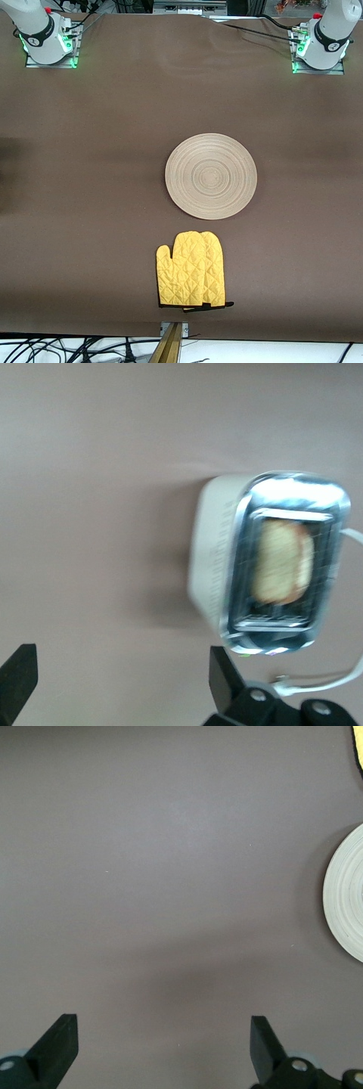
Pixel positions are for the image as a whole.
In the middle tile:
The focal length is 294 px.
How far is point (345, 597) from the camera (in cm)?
61.8
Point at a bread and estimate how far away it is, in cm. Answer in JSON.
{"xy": [284, 561], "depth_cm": 38.1}
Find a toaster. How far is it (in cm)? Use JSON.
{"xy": [211, 560], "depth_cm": 44.4}
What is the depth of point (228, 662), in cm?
12.7
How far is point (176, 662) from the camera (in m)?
0.60
